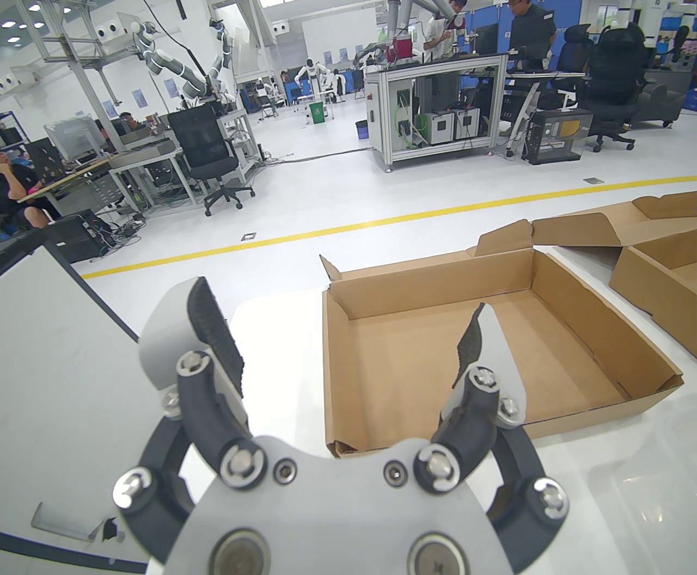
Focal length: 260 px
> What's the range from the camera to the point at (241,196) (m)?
Maybe 3.15 m.
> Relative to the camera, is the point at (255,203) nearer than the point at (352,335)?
nope
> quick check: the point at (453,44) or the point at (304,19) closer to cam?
The point at (453,44) is the nearer one.
